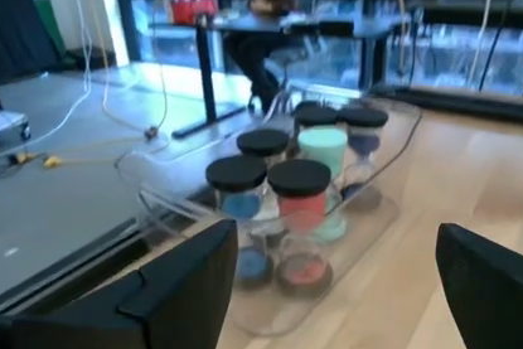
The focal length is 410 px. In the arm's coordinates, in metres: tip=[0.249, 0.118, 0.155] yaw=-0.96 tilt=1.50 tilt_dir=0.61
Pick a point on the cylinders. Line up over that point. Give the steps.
Cylinders: pixel (296, 189)
Spot straight below the gripper: below the picture
Offset right in the picture ≈ -0.010 m
Offset up in the picture ≈ 0.156 m
Picture right, in the arm's axes = (cos(yaw), sin(yaw)) = (cos(-0.96), sin(-0.96)) = (0.574, -0.819)
Picture up, in the arm's axes = (-sin(yaw), cos(yaw)) = (0.819, 0.574)
Move = offset right × picture right + offset up × picture up = -0.010 × (0.574, -0.819) + 0.156 × (0.819, 0.574) = (0.122, 0.098) m
Goal = tip + move = (0.249, 0.118) + (0.122, 0.098) = (0.371, 0.216) m
Length of the move = √(0.122² + 0.098²) = 0.156 m
Lined up already (within 0.02 m)? 0.156 ≥ 0.02, so no
